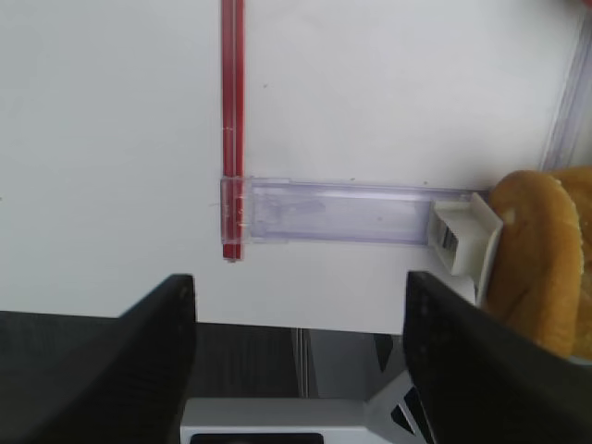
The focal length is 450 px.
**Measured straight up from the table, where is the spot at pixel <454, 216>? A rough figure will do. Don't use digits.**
eighteen millimetres

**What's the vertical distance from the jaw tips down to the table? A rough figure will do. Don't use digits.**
one hundred twenty-nine millimetres

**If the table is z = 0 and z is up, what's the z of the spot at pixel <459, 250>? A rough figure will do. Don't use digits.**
forty-five millimetres

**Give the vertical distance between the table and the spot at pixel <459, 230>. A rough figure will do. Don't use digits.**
thirty-six millimetres

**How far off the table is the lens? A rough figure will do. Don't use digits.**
two hundred thirty millimetres

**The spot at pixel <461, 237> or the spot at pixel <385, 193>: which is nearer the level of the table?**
the spot at pixel <385, 193>

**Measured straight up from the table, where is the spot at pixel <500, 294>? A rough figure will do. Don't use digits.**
sixty-three millimetres

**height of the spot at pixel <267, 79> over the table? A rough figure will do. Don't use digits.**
zero millimetres

